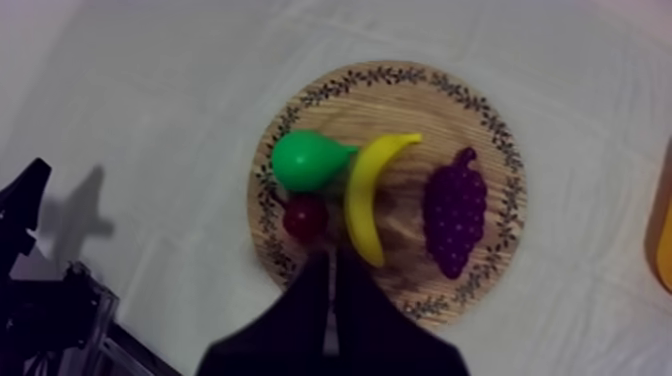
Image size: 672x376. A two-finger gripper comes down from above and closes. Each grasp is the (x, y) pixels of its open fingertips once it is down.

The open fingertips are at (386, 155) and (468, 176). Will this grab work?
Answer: No

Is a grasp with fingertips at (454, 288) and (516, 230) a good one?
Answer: No

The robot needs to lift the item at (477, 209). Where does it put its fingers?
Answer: [[412, 221], [489, 228]]

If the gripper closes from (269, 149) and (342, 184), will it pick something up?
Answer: Yes

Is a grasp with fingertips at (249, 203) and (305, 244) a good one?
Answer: No

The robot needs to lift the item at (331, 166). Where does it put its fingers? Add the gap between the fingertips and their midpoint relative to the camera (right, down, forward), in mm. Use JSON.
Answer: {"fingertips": [[268, 160], [331, 192]], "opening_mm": 78, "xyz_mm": [-51, -14, 407]}

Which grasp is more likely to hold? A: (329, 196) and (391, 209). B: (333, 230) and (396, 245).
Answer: A

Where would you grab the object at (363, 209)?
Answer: [[341, 181], [384, 194]]

